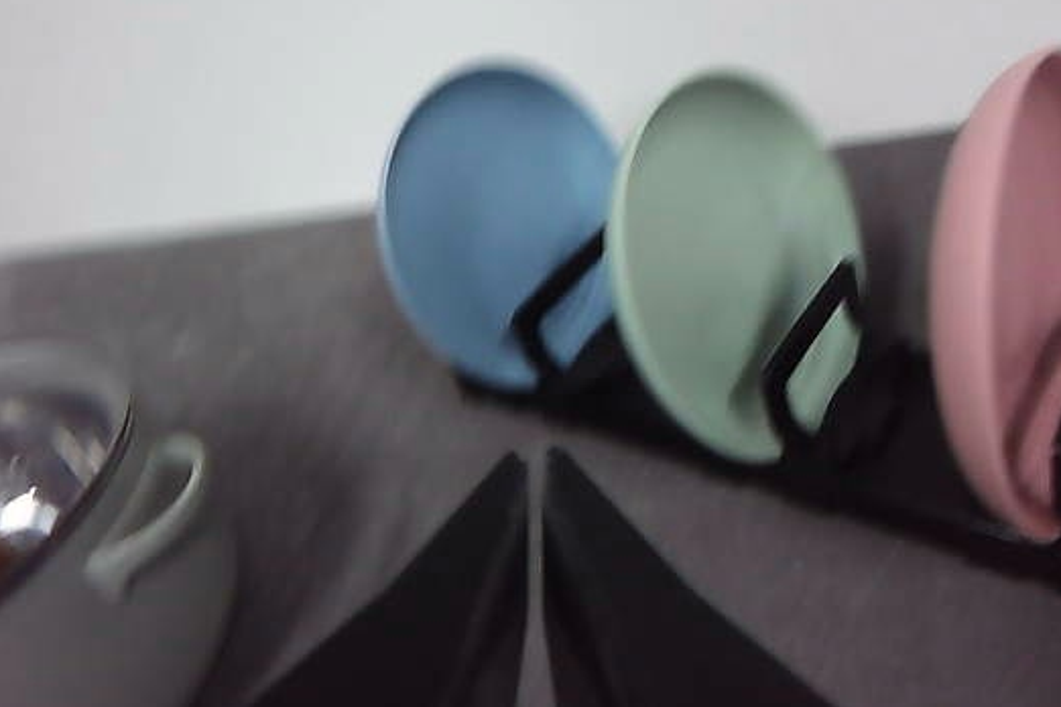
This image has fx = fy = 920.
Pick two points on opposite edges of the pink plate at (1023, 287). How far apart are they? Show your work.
Actual span ≈ 18.0 cm
Edges: (1027, 57), (1027, 535)
Span in the image = 535 − 57 = 478 px
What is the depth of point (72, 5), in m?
0.853
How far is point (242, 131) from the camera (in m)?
0.885
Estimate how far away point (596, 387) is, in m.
0.550
